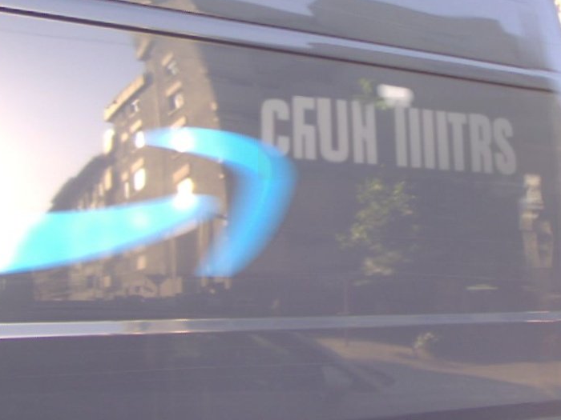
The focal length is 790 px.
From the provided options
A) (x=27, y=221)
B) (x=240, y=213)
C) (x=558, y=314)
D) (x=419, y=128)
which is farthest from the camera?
(x=558, y=314)

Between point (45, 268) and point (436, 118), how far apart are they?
112 cm

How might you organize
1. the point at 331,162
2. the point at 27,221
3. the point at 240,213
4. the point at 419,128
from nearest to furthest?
the point at 27,221
the point at 240,213
the point at 331,162
the point at 419,128

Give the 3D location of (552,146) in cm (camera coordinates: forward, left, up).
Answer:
(235, -82, 18)

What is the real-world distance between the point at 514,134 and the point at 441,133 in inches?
9.8

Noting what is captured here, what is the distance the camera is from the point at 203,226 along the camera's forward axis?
6.08ft

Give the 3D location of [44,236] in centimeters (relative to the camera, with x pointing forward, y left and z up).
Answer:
(174, 51, -6)

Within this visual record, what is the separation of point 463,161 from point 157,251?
928mm

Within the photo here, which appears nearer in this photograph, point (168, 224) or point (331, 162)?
point (168, 224)

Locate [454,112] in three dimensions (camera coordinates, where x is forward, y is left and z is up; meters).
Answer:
(2.20, -0.49, 0.26)

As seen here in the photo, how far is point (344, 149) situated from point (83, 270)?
0.73 meters

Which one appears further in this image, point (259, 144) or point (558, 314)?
point (558, 314)

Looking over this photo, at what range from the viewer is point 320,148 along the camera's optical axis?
2018mm

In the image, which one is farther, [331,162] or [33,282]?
[331,162]

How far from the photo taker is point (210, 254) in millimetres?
1853

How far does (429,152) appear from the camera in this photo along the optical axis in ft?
7.19

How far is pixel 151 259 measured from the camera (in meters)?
1.81

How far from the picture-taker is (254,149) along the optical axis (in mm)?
1936

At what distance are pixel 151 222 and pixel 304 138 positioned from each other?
1.46 ft

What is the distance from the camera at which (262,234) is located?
191 centimetres

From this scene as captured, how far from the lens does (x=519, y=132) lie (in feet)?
7.50

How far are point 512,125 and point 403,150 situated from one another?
15.7 inches

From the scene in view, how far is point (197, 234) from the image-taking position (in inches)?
72.5
